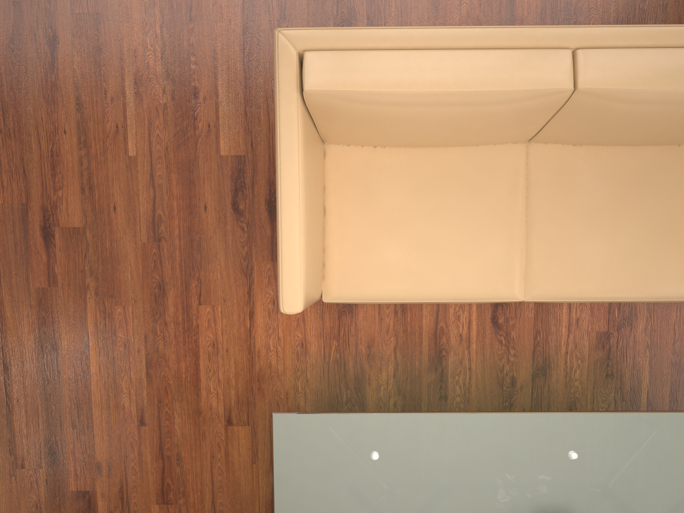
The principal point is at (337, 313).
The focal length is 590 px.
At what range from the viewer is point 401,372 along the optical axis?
8.75 ft

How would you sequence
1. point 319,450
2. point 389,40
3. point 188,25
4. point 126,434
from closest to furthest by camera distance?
1. point 389,40
2. point 319,450
3. point 188,25
4. point 126,434

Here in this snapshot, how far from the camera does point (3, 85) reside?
2538 millimetres

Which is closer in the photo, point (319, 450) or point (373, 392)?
point (319, 450)

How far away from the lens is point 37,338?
2.66m

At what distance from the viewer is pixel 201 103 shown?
254 cm

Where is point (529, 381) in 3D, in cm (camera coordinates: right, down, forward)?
(87, 31, 267)

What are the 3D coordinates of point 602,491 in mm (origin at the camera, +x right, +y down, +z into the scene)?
(962, 648, 2145)

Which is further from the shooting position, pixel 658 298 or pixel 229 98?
pixel 229 98

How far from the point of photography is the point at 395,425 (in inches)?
83.5

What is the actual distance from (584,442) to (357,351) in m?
1.01

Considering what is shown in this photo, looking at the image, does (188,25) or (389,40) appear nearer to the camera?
(389,40)

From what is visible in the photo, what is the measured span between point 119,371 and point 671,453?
2.28m

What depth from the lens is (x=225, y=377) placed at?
2.68 meters

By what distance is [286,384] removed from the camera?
268 cm

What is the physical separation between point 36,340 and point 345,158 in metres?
1.63

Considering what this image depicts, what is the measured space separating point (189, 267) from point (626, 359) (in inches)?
79.0

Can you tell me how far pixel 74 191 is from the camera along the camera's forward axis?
2587 millimetres

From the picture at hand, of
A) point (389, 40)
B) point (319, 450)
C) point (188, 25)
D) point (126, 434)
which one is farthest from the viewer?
point (126, 434)

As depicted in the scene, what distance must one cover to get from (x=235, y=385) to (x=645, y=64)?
1973 millimetres

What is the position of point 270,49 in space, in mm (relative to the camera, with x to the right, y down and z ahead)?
(-287, -1126, 2515)

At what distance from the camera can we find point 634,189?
2.16 metres

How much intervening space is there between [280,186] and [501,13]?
1422 mm
